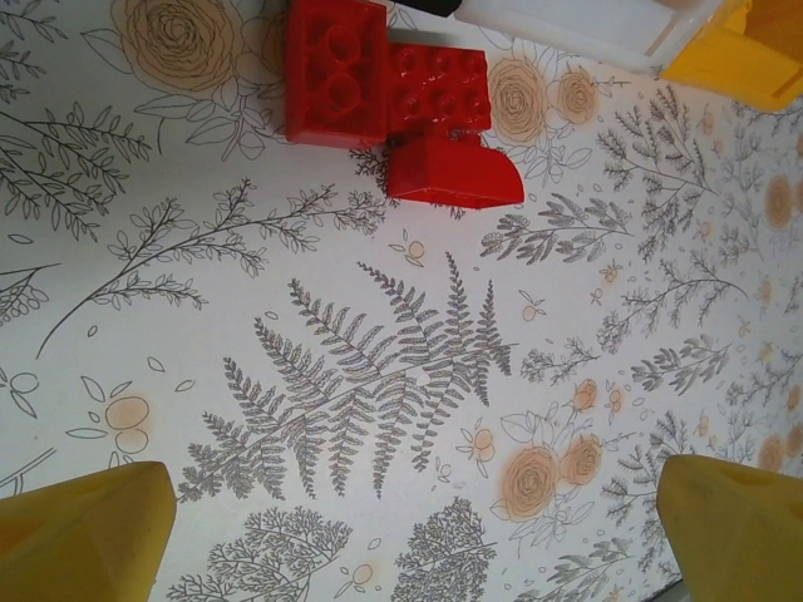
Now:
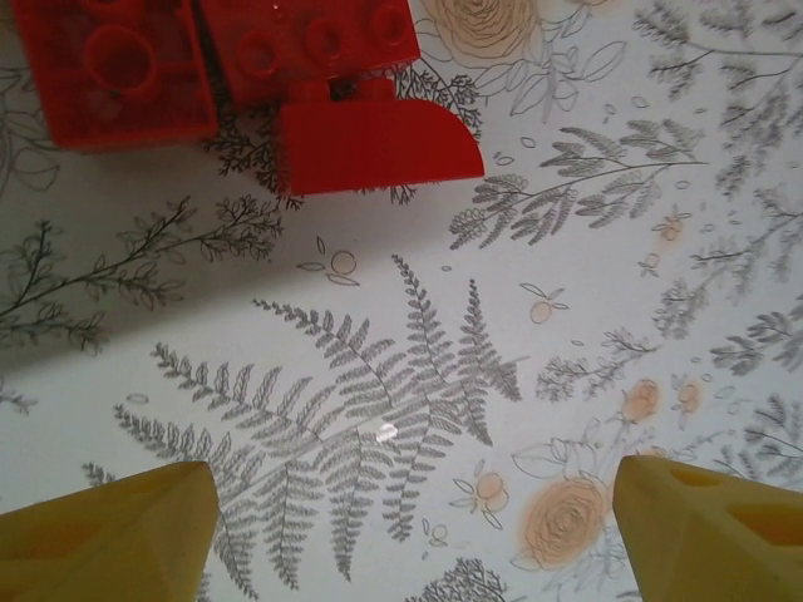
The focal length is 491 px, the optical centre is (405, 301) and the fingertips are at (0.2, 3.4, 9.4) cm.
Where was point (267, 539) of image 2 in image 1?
[331, 448]
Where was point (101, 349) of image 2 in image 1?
[258, 273]
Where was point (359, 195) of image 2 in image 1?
[432, 207]
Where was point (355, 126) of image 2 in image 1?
[463, 156]
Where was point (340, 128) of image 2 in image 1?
[455, 155]
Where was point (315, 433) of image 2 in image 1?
[378, 369]
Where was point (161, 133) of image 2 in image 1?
[353, 136]
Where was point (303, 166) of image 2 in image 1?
[432, 172]
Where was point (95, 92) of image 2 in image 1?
[326, 105]
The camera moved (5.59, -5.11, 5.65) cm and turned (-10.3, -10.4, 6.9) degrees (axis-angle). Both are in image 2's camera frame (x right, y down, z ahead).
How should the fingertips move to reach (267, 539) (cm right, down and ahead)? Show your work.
Same point in image 1: (331, 448)
Lens distortion: small
Corrected for the turn = (331, 448) rotated by (10.3, 10.4, -6.9) degrees = (434, 357)
Shift in y = 357 - 539 = -182 px
Pixels from centre = 357 - 301 = 56 px
Depth = (focal length * move down - pixels from centre * move ahead) / shift = (491 * (-5.11) - 56 * 5.65) / (-182) = (-2509.01 - 316.4) / (-182) = -2825.41 / (-182) = 15.5 cm
Right of the camera = (x - centre x) * depth / focal length = (267 - 405) * 15.5 / 491 = -4.4 cm
Down from the camera = (y - centre y) * depth / focal length = (539 - 301) * 15.5 / 491 = 7.5 cm
From the fingertips = (right, down, depth) - fingertips = (-4.4, 7.5, 15.5) - (0.2, 3.4, 9.4) = (-4.6, 4.1, 6.1) cm
Would closing now pinch that exact spot? no
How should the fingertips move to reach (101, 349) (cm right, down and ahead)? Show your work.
Same point in image 1: (258, 273)
Lens distortion: small
Corrected for the turn = (258, 273) rotated by (10.3, 10.4, -6.9) degrees = (341, 198)
Shift in x = 341 - 101 = 240 px
Pixels from centre = 341 - 405 = -64 px
Depth = (focal length * move right - pixels from centre * move ahead) / shift = (491 * 5.59 - (-64) * 5.65) / 240 = (2744.69 - (-361.6)) / 240 = 3106.29 / 240 = 12.9 cm
Right of the camera = (x - centre x) * depth / focal length = (101 - 405) * 12.9 / 491 = -8.0 cm
Down from the camera = (y - centre y) * depth / focal length = (349 - 301) * 12.9 / 491 = 1.3 cm
From the fingertips = (right, down, depth) - fingertips = (-8.0, 1.3, 12.9) - (0.2, 3.4, 9.4) = (-8.2, -2.1, 3.5) cm
Would closing now pinch that exact spot? no
